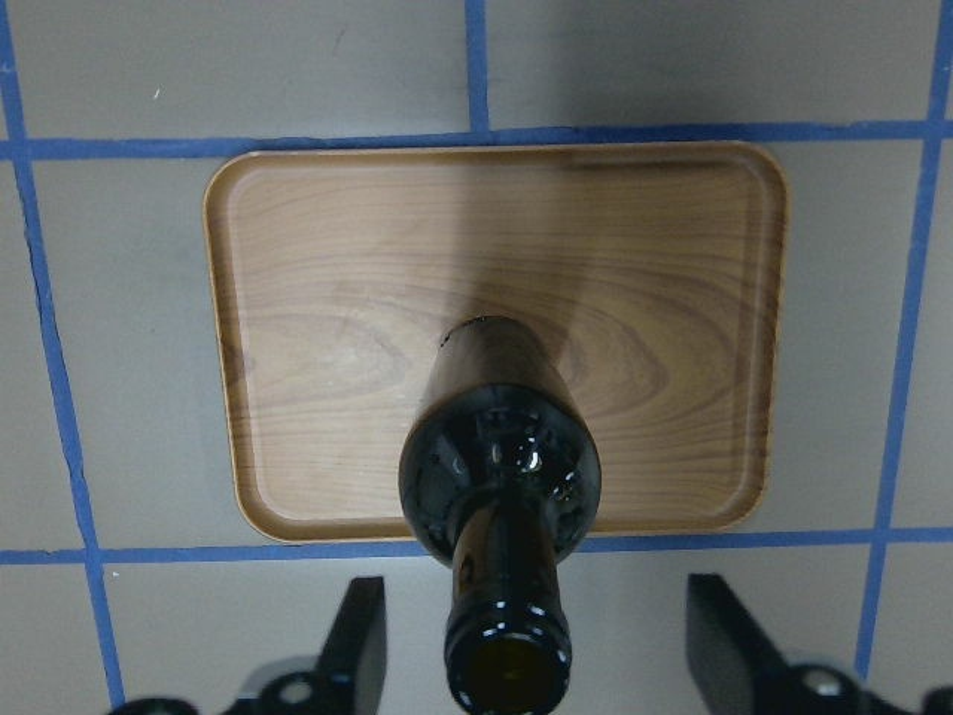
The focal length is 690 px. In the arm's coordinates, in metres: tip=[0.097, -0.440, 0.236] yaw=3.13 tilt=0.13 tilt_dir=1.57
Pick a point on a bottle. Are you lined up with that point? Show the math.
Bottle: pixel (501, 480)
Going straight down, the gripper lands at: (533, 607)
Error right in the picture ≈ -0.006 m
Error up in the picture ≈ 0.007 m
Picture right, in the arm's axes = (cos(yaw), sin(yaw)) = (cos(3.13), sin(3.13)) = (-1.000, 0.012)
Picture up, in the arm's axes = (-sin(yaw), cos(yaw)) = (-0.012, -1.000)
Move = error right × picture right + error up × picture up = -0.006 × (-1.000, 0.012) + 0.007 × (-0.012, -1.000) = (0.006, -0.007) m
Goal = tip + move = (0.097, -0.440) + (0.006, -0.007) = (0.103, -0.447) m
Distance to move = √(0.006² + (-0.007)²) = 0.009 m
Lined up (within 0.02 m)? 0.009 < 0.02, so yes
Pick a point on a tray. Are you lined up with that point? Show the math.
Tray: pixel (636, 256)
Going straight down, the gripper lands at: (533, 607)
Error right in the picture ≈ 0.074 m
Error up in the picture ≈ 0.058 m
Picture right, in the arm's axes = (cos(yaw), sin(yaw)) = (cos(3.13), sin(3.13)) = (-1.000, 0.012)
Picture up, in the arm's axes = (-sin(yaw), cos(yaw)) = (-0.012, -1.000)
Move = error right × picture right + error up × picture up = 0.074 × (-1.000, 0.012) + 0.058 × (-0.012, -1.000) = (-0.075, -0.057) m
Goal = tip + move = (0.097, -0.440) + (-0.075, -0.057) = (0.022, -0.497) m
Distance to move = √((-0.075)² + (-0.057)²) = 0.094 m
Lined up (within 0.02 m)? 0.094 ≥ 0.02, so no
